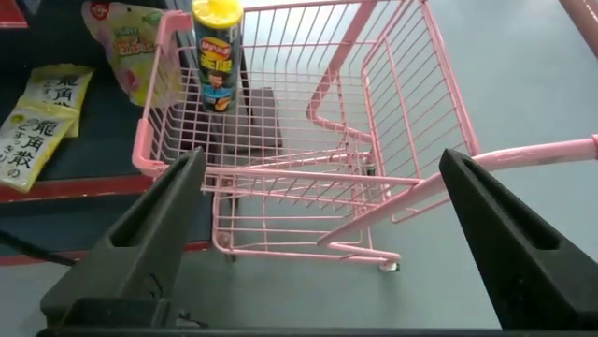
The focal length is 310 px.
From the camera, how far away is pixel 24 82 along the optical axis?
0.70 m

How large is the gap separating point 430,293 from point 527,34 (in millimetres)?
1536

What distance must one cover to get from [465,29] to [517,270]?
6.378 ft

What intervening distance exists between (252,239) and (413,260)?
592 millimetres

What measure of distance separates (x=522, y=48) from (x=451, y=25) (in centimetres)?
38.9

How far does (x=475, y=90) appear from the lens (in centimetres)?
148.1

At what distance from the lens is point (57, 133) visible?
0.63m

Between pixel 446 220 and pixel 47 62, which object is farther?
pixel 446 220

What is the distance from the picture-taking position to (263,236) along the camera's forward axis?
1.08 m

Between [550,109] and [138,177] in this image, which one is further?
[550,109]

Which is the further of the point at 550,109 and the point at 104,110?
the point at 550,109

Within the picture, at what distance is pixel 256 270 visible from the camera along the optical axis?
3.486ft

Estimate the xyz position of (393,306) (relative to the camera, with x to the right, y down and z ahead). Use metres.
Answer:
(0.327, 0.471, 1.056)

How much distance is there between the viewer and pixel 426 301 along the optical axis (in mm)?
1070

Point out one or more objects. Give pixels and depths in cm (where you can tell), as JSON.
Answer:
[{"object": "pink cart", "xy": [153, 103]}, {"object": "dark canister", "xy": [217, 56], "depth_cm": 46.3}]

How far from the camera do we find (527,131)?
1.41 meters

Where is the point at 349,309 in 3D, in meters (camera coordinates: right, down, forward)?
(0.173, 0.474, 1.042)

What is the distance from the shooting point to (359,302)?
3.453 feet
